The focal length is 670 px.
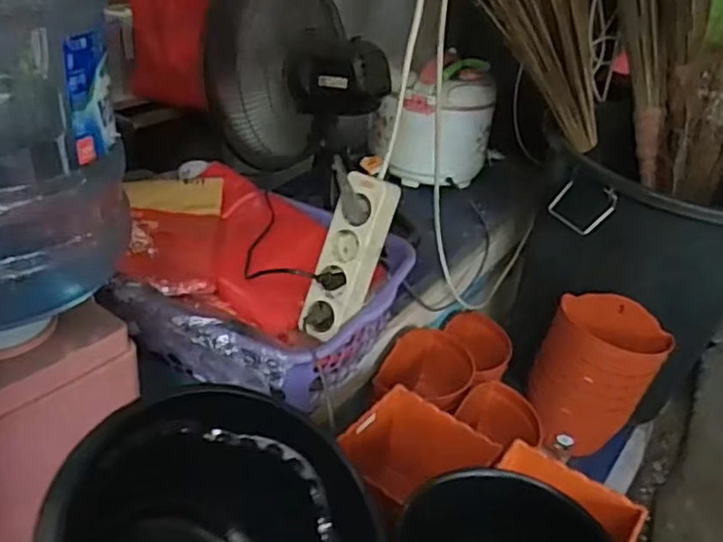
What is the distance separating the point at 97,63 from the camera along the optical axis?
1.707ft

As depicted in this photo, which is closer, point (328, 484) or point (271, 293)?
point (328, 484)

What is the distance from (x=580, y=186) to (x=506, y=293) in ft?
1.470

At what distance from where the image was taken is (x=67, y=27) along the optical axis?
0.515 meters

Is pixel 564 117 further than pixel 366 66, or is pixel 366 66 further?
pixel 564 117

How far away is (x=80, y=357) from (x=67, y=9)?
0.311 meters

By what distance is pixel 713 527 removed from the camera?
67.16 inches

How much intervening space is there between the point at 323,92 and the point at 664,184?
0.683 m

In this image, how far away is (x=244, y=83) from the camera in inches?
40.79

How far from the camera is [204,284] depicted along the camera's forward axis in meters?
0.800

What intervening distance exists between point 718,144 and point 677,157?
0.070 meters

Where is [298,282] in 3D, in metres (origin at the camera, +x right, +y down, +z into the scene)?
(-0.077, 0.014, 0.823)

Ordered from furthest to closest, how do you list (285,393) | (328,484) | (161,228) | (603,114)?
(603,114) > (161,228) > (285,393) > (328,484)

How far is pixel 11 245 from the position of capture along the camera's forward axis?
0.552 metres

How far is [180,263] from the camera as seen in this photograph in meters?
0.843

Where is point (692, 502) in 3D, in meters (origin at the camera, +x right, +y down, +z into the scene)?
(0.875, 0.613, 1.744)

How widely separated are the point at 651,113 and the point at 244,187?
0.800 metres

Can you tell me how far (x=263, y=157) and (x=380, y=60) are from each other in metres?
0.252

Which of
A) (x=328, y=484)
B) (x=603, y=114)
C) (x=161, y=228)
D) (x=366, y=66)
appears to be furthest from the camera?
(x=603, y=114)

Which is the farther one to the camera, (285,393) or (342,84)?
(342,84)

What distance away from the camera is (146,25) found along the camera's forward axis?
191.8 cm

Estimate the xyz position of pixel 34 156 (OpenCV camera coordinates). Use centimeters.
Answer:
(-26.2, -9.2, 53.8)

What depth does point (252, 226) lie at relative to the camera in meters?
0.910
